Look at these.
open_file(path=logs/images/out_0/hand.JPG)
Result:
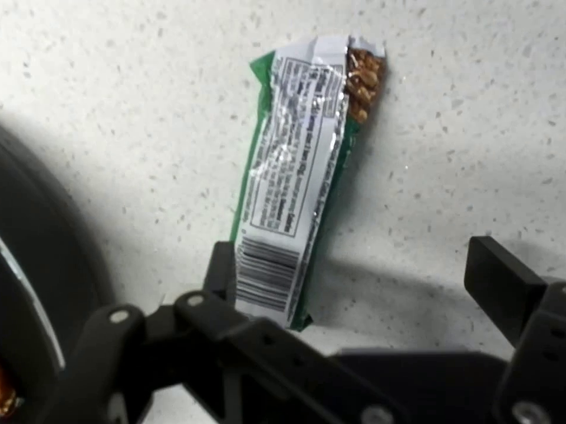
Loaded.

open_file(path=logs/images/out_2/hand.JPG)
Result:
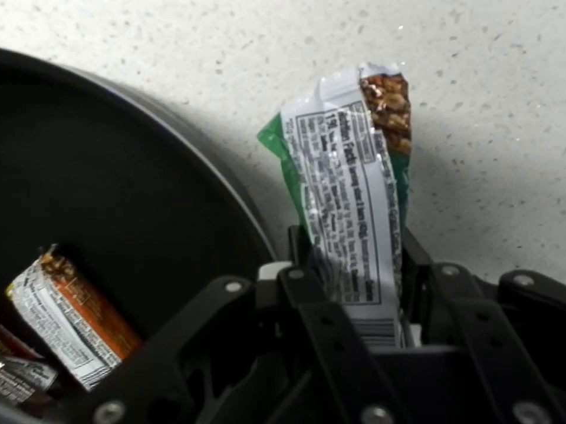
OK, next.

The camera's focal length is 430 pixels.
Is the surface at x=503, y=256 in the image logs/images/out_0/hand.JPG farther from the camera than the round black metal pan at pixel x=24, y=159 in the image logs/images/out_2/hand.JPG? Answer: Nope
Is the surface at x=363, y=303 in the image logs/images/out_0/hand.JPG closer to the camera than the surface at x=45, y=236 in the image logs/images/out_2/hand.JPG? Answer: Yep
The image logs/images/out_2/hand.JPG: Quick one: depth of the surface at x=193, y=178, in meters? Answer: 0.229
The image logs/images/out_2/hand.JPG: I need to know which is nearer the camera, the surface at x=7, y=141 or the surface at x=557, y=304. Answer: surface at x=557, y=304
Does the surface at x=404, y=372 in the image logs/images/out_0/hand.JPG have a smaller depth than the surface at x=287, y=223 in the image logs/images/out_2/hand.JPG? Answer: Yep
